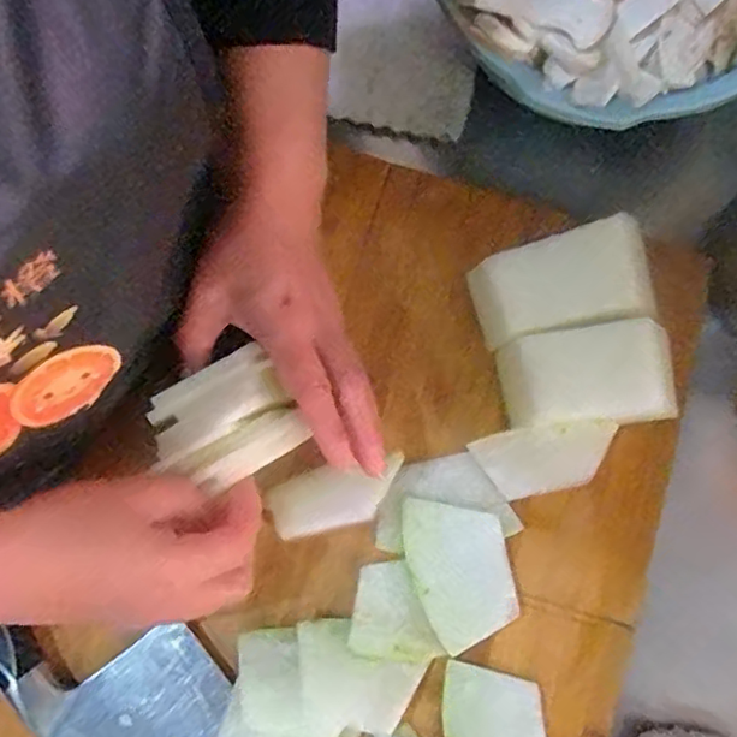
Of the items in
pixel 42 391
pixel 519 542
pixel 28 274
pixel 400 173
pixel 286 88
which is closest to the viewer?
pixel 28 274

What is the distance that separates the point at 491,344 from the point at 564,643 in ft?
0.54

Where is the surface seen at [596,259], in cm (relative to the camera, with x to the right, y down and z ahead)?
(11.7, -5.6, 36.3)

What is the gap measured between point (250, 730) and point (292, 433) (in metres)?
0.15

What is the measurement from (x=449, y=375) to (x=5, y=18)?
28.1cm

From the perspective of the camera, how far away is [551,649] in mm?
375

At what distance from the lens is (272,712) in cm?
35.9

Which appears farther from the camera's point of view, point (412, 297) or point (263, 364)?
point (412, 297)

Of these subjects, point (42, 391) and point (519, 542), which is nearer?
point (42, 391)

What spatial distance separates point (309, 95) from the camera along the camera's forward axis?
1.177 feet

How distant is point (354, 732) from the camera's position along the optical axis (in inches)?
14.17

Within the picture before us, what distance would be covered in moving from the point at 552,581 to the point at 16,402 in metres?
0.28

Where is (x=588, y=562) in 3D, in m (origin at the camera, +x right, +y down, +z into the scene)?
(0.120, 0.105, 0.384)

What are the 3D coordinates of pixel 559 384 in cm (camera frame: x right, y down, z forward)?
(9.4, 0.8, 34.9)

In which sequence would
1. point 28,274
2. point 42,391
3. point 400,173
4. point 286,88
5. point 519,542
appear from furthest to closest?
point 400,173, point 519,542, point 286,88, point 42,391, point 28,274

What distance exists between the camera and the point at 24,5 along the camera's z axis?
17.7 centimetres

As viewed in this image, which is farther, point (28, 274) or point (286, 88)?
point (286, 88)

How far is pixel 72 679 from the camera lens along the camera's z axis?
14.60 inches

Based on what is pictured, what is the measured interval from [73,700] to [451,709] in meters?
0.19

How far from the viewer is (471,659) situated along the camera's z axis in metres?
0.37

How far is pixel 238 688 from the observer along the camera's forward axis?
1.192ft

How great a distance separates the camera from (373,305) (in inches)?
16.33

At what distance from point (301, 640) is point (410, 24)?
38.4cm
